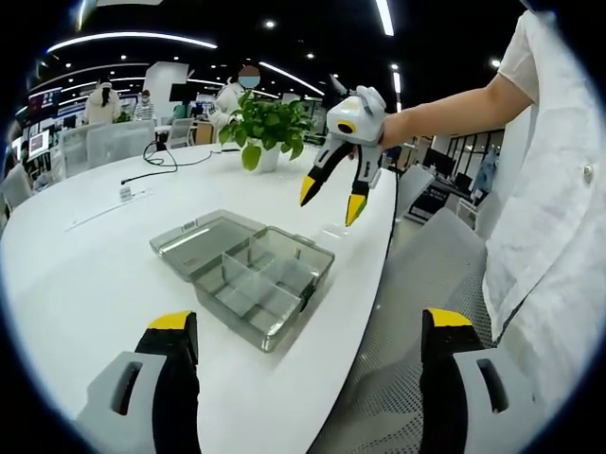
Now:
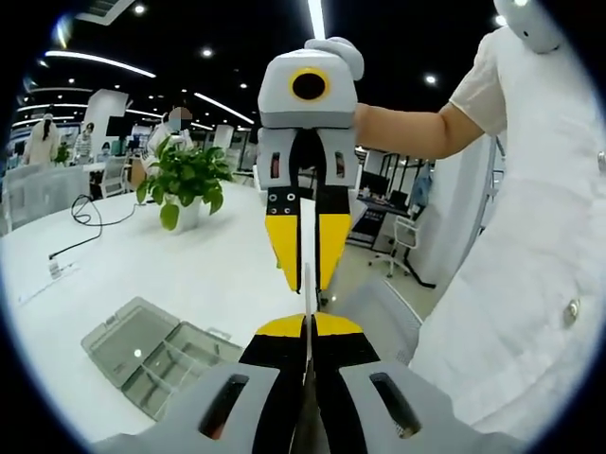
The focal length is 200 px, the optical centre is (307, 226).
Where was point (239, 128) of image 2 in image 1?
[306, 97]
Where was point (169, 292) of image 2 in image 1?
[250, 213]
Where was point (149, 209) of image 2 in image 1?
[225, 156]
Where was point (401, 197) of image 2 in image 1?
[466, 180]
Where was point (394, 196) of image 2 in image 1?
[459, 178]
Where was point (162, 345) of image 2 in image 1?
[246, 242]
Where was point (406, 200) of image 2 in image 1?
[470, 185]
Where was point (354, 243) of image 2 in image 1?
[415, 219]
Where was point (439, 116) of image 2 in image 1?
[497, 85]
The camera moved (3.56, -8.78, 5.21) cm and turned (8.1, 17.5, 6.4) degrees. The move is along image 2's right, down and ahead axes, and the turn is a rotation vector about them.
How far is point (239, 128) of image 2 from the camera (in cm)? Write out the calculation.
Match in image 1: (306, 97)
Lens distortion: too large to triangulate
Depth by eye ≈ 439.1 cm
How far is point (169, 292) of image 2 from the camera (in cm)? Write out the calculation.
Match in image 1: (250, 213)
Lens distortion: too large to triangulate
Depth by eye ≈ 32.8 cm
